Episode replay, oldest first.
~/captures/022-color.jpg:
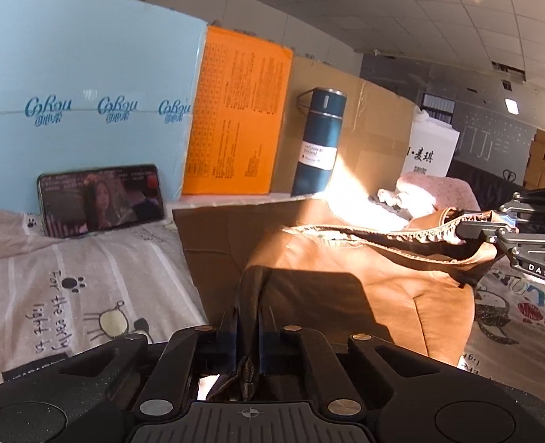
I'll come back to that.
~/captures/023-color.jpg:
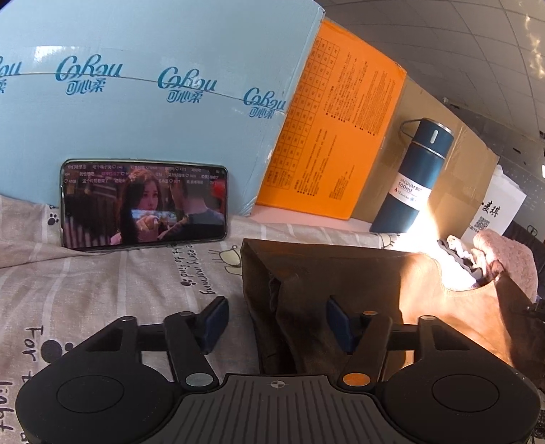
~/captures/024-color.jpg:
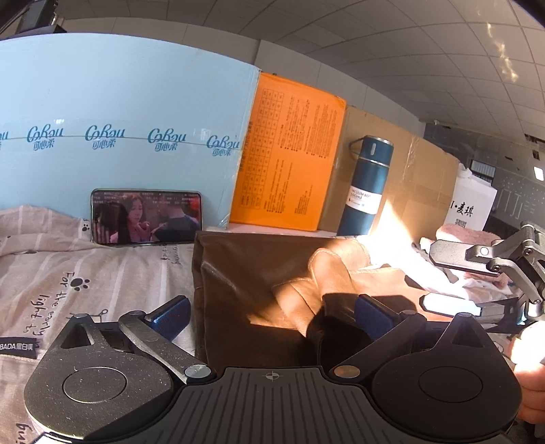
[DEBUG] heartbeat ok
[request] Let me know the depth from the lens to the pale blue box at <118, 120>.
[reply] about 10.3 inches
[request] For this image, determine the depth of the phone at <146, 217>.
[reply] about 12.4 inches
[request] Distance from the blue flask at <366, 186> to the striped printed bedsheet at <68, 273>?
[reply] about 19.0 inches
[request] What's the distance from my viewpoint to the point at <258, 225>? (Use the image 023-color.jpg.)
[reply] about 11.6 inches
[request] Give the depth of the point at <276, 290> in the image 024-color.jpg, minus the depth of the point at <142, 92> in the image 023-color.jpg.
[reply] 2.1 inches
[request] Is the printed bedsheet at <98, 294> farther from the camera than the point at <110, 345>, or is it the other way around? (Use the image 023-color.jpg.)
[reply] the printed bedsheet at <98, 294>
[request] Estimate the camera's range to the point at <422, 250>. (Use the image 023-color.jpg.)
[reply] about 15.6 inches
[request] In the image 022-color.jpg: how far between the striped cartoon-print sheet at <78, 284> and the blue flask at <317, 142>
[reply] about 18.4 inches
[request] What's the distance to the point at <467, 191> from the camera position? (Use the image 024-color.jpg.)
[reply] about 25.6 inches
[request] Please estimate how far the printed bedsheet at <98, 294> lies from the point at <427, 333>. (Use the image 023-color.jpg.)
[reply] about 7.0 inches
